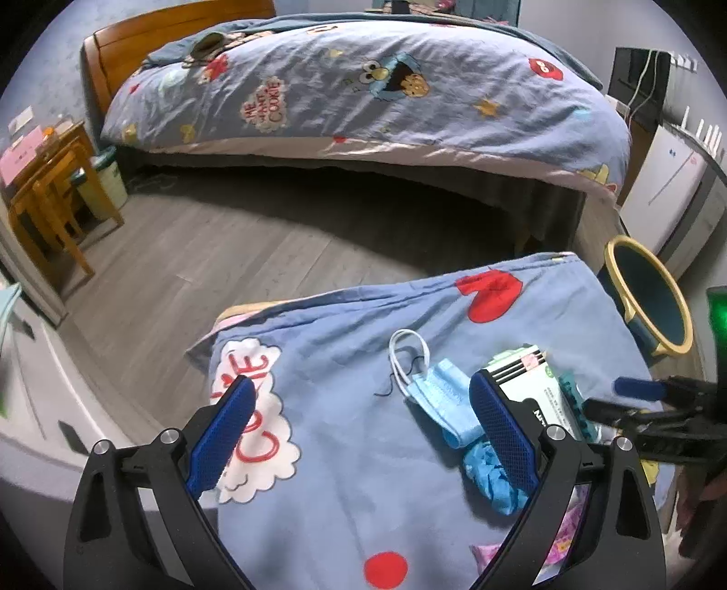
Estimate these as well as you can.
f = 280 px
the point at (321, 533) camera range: 6 inches
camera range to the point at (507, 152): 15 inches
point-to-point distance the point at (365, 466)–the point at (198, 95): 40 inches
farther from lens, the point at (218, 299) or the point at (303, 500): The point at (218, 299)
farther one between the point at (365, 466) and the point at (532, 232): The point at (532, 232)
